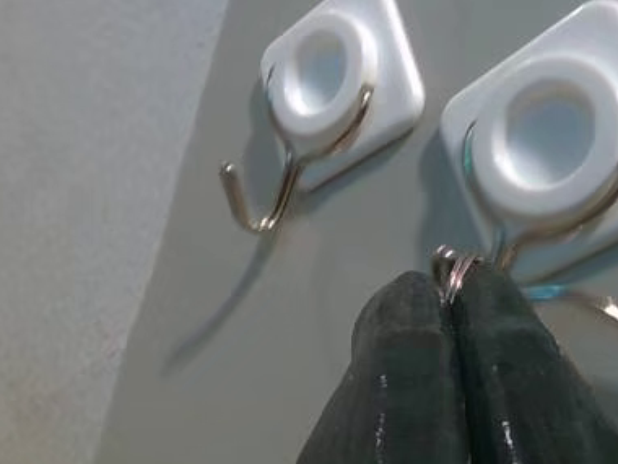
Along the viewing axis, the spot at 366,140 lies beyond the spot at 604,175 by 0.04 meters.
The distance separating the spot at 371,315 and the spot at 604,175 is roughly 0.05 meters.
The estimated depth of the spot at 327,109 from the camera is 0.15 meters.
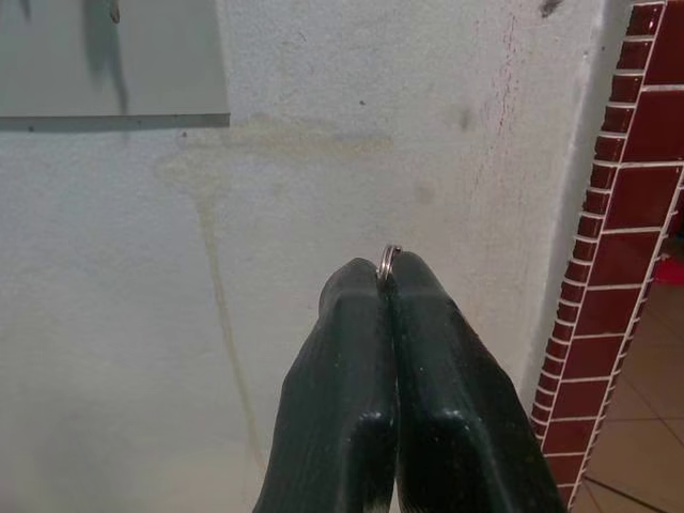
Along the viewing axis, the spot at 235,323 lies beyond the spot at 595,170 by 0.08 meters.
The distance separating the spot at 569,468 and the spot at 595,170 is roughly 0.32 meters.
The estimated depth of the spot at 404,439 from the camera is 0.06 meters.
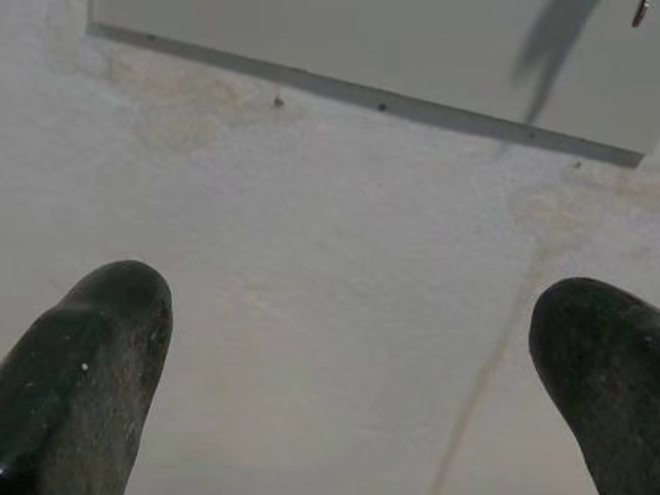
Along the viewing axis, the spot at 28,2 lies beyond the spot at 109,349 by 0.19 meters.
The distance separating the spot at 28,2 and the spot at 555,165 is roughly 0.28 meters.
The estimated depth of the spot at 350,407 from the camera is 0.40 meters.
